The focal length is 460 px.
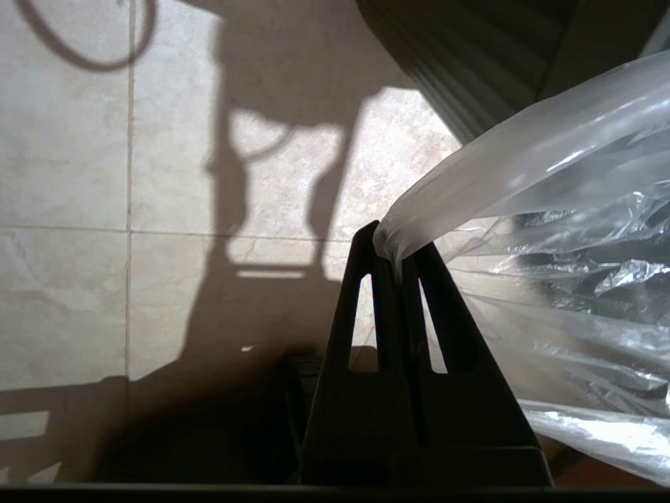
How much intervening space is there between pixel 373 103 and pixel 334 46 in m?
0.063

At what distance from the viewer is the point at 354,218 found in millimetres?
493

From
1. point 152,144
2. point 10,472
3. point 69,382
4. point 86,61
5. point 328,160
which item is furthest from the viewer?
point 10,472

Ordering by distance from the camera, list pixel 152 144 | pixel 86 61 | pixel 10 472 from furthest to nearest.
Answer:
pixel 10 472 > pixel 152 144 > pixel 86 61

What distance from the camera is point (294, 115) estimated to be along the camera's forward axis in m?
0.399

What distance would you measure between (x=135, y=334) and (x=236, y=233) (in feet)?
0.577

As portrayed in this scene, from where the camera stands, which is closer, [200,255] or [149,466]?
[200,255]

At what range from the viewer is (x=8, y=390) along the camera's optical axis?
1.709 feet

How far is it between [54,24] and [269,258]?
27.0 cm

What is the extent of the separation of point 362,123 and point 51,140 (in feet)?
0.834

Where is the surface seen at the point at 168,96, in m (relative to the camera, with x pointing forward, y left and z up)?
(0.360, 0.130, 0.120)

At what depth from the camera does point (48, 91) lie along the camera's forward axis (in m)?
0.334

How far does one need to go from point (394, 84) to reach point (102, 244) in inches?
12.04

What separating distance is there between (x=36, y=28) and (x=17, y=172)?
0.378 ft

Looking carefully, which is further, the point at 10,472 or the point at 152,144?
the point at 10,472

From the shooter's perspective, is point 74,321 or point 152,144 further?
point 74,321

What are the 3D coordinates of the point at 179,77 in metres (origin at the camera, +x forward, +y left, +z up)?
(0.353, 0.119, 0.133)

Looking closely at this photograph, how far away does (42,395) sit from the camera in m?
0.540

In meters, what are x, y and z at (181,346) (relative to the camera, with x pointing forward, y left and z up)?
(0.547, 0.184, -0.114)

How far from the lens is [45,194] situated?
382 millimetres

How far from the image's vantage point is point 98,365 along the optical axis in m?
0.532

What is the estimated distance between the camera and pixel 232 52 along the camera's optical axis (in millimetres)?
353

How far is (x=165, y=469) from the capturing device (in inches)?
21.89
